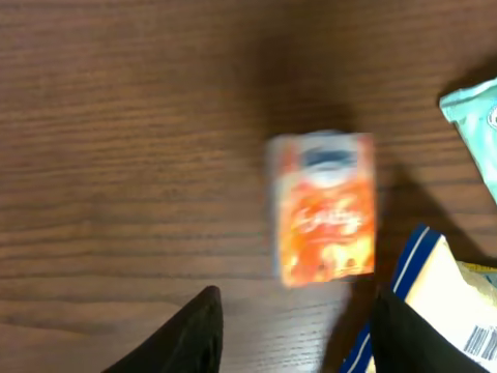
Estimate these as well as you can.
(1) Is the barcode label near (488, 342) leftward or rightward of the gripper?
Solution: right
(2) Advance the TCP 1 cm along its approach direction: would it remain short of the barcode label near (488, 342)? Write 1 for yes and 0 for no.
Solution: 1
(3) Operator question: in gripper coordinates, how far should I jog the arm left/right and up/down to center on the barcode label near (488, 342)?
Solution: 8.9 cm right, then 5.7 cm down
